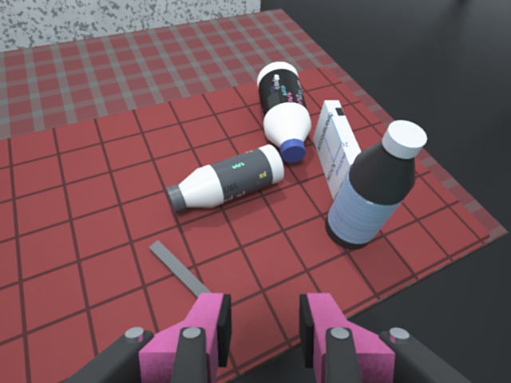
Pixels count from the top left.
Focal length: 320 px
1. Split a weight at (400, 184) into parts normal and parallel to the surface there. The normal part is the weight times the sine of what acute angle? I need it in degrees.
Around 27 degrees.
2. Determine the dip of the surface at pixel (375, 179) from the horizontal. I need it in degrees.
Around 63 degrees.
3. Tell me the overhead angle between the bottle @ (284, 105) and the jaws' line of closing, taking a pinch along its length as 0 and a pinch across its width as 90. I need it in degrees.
Around 84 degrees.
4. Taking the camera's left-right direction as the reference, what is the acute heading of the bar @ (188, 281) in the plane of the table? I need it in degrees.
Around 42 degrees.
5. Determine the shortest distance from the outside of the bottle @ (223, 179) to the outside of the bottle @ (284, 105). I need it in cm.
Around 1.2 cm.
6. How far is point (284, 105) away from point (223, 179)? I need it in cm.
Around 12.9 cm.
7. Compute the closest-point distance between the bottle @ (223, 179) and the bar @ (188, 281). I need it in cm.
Around 3.3 cm.
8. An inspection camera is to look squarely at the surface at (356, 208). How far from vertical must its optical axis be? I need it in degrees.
Around 90 degrees.
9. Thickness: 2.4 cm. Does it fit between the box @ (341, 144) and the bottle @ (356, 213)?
No.
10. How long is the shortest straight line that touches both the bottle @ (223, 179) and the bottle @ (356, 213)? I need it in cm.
Around 6.5 cm.
